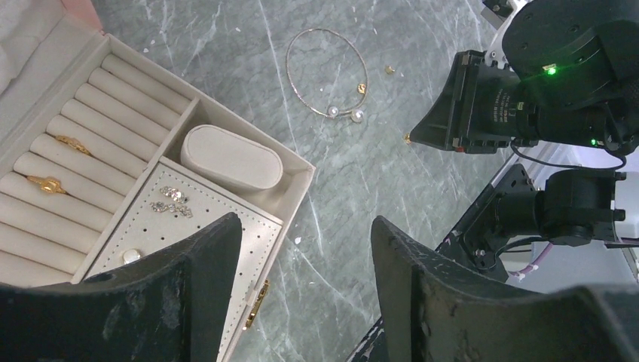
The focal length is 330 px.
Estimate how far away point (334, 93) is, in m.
0.383
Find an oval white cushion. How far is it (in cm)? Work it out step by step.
Position in the image: (222, 156)
Edges: (183, 141), (279, 180)
Size in pixels = sqrt((279 - 183)^2 + (180 - 141)^2) = 104 px
Real size ≈ 7.1 cm
Distance = focal length * real size / size in pixels = 330 * 7.1 / 104 = 22.5 cm
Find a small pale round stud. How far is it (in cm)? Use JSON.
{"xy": [358, 113], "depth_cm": 38.5}
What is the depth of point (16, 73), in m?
0.173
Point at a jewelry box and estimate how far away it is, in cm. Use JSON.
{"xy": [105, 200], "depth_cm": 20.4}
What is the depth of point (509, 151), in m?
0.540
